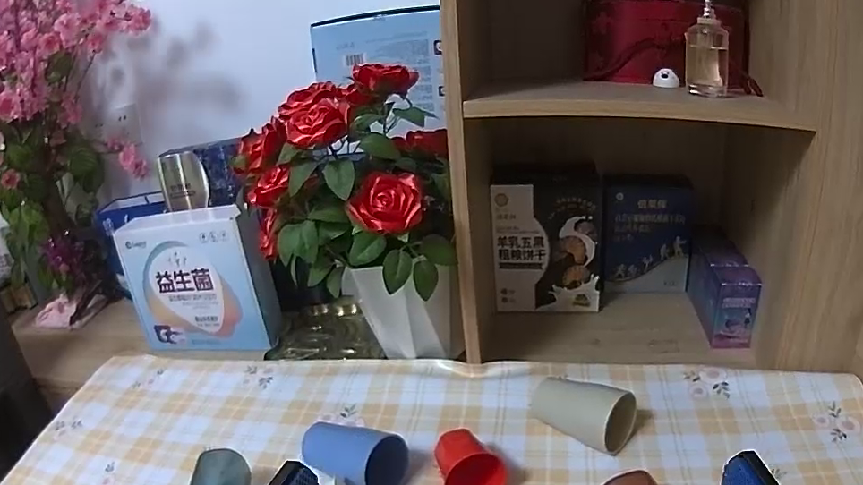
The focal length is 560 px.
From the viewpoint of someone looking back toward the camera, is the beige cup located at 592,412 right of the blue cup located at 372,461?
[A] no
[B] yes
A

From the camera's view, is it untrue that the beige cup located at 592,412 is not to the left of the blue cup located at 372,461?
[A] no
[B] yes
A

